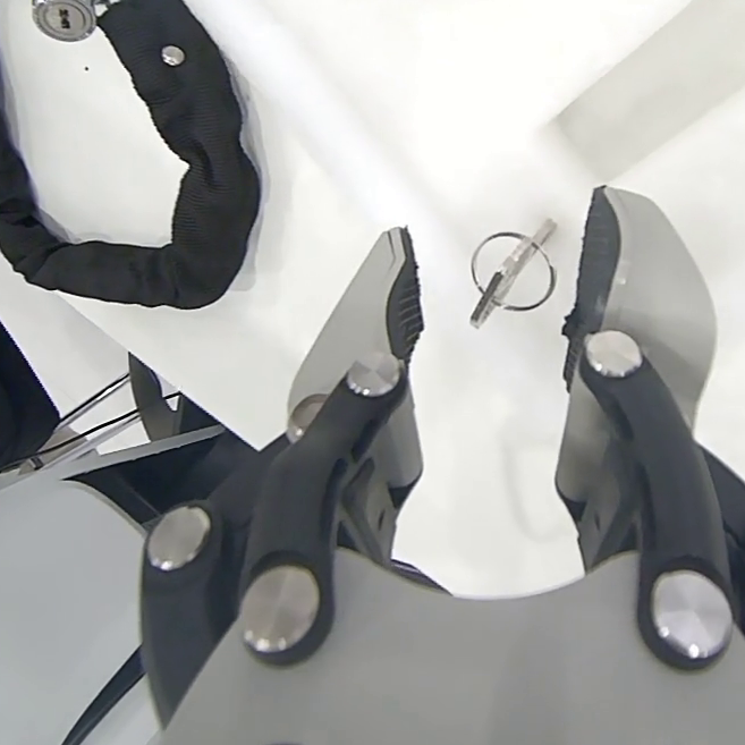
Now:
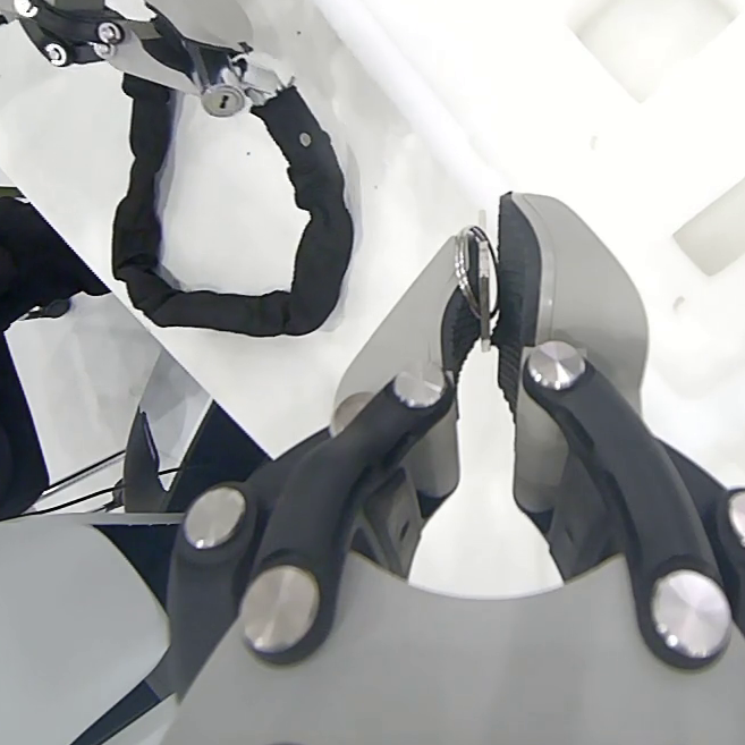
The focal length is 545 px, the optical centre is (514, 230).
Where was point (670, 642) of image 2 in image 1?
on the gripper
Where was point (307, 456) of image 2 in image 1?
on the gripper
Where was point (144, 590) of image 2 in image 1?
[140, 538]
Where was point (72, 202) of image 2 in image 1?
out of view
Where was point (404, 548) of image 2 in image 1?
on the gripper
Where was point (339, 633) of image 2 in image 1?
on the gripper
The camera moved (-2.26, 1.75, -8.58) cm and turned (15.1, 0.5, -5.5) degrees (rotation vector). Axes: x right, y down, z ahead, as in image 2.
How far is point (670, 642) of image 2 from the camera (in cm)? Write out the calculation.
Match in image 1: it moves with the camera, so can't triangulate
Estimated depth: about 5.2 cm
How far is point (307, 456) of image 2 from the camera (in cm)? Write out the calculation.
Match in image 1: it moves with the camera, so can't triangulate
Estimated depth: about 7.4 cm
